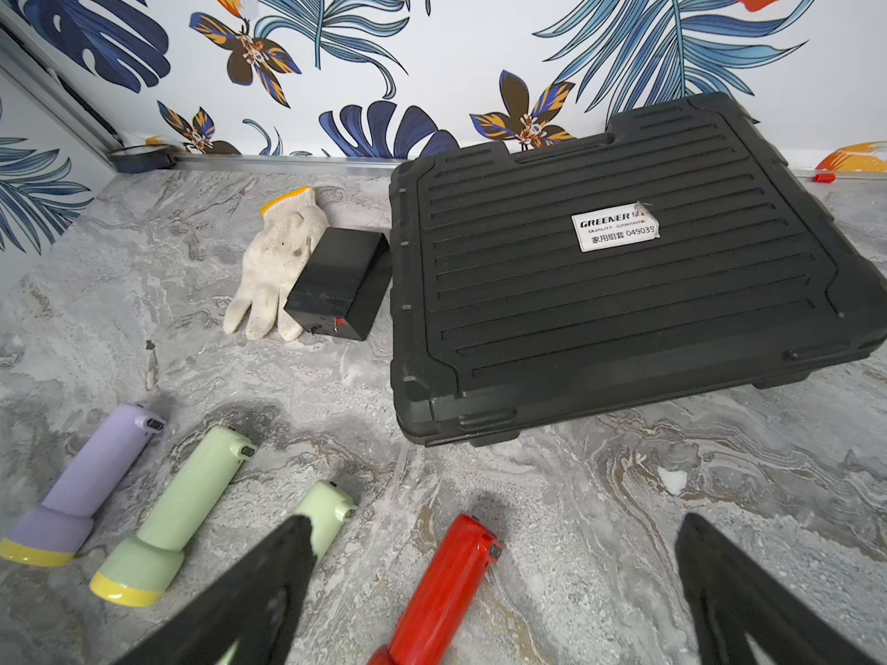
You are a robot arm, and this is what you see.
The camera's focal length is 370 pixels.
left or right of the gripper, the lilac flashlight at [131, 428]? Left
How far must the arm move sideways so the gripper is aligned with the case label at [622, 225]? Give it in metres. Right 0.103 metres
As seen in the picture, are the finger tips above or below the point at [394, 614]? Above
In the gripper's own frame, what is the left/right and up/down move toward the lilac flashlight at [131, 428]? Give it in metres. Left 0.333 metres / down 0.140 metres
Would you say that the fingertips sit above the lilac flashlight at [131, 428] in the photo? No
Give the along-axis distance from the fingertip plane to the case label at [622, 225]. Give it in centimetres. 25.5 centimetres
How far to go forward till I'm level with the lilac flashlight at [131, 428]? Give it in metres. 0.197 metres
